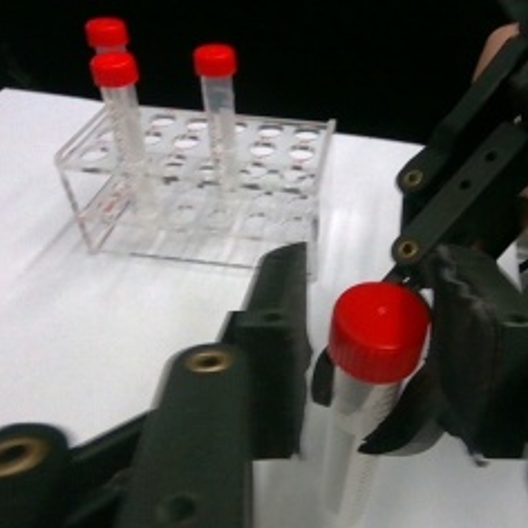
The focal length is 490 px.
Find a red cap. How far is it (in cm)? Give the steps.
Position in the image: (381, 312)
Opposite edges: (370, 382), (386, 283)
Size in pixels = sqrt((386 - 370)**2 + (382 - 283)**2) = 100 px
Actual size ~ 2.2 cm
Distance from the camera = focal length * actual size / size in pixels = 490 * 2.2 / 100 = 10.8 cm
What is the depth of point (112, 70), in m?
0.241
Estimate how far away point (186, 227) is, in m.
0.306
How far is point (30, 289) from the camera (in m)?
0.296
